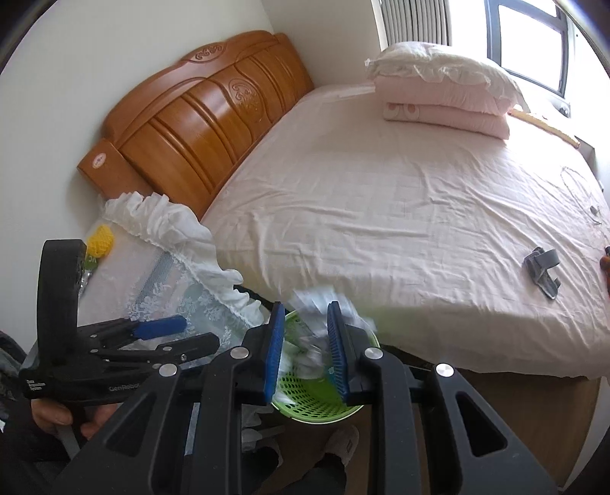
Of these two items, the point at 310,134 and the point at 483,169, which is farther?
the point at 310,134

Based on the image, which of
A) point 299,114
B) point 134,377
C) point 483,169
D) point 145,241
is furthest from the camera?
point 299,114

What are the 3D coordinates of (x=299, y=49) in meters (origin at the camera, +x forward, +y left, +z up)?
(1.193, 0.034, 1.404)

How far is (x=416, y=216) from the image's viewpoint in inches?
24.31

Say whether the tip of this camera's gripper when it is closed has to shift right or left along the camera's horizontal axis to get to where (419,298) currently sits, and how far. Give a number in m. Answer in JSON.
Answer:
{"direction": "right", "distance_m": 0.261}

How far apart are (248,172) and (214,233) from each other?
32.4 centimetres

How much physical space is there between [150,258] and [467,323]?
0.664 m

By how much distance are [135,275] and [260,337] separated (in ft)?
1.167

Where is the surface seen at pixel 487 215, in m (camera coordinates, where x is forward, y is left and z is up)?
(0.549, -0.554, 0.107)

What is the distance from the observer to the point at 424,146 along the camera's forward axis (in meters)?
0.779

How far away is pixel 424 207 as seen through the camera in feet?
2.060

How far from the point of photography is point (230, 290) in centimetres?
47.6

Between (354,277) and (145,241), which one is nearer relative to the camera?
(145,241)

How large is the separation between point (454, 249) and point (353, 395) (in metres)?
0.600

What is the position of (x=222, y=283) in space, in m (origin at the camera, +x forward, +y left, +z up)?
(0.434, 0.158, -0.062)

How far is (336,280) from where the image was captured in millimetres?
573

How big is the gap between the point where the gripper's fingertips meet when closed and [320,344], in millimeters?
39

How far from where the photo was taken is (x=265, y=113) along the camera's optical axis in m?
1.068

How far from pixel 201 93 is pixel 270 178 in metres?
0.503

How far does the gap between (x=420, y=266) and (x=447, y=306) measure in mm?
125

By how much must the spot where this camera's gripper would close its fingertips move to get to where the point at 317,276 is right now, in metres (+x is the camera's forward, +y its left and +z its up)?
(0.466, -0.033, -0.028)

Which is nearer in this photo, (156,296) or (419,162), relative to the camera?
(156,296)

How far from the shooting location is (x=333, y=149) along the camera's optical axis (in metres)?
0.889

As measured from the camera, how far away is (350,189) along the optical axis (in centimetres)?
73.9

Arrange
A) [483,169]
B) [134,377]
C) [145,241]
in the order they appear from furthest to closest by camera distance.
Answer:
[483,169], [145,241], [134,377]

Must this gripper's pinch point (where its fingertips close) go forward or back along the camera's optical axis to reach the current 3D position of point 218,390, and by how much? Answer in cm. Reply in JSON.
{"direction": "back", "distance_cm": 6.8}

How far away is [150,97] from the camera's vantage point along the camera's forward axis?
59.3cm
